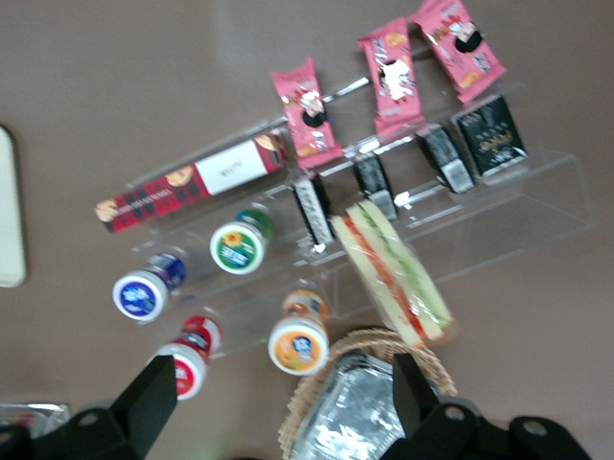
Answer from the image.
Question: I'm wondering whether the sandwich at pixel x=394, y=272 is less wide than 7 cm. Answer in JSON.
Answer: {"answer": true}

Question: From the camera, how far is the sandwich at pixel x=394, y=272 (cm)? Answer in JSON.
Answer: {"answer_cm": 33.8}

